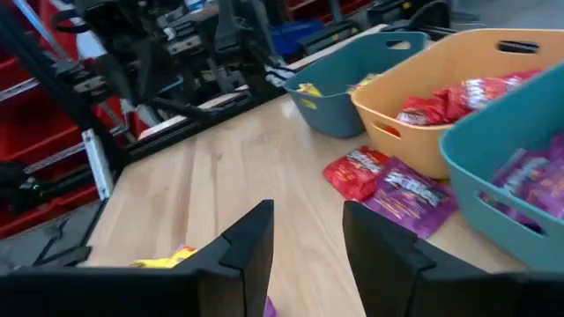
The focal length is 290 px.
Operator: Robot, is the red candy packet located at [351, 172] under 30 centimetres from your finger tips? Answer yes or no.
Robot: yes
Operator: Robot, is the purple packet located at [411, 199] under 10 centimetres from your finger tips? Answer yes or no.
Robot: no
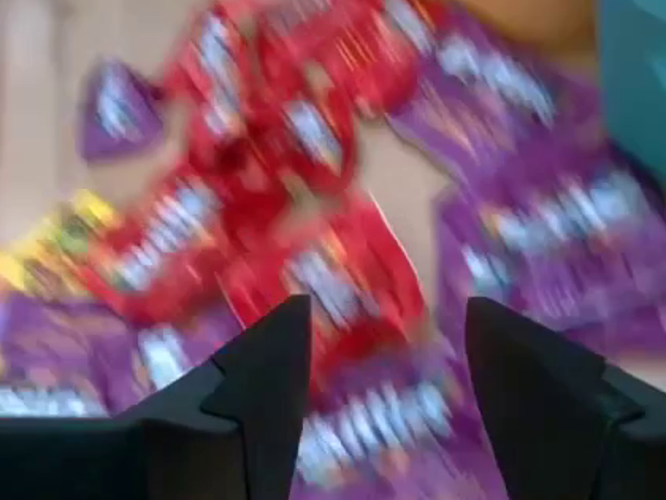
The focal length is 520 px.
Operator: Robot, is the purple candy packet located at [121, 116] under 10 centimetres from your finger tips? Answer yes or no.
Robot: no
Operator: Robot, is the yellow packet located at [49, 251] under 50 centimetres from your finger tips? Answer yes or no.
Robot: yes
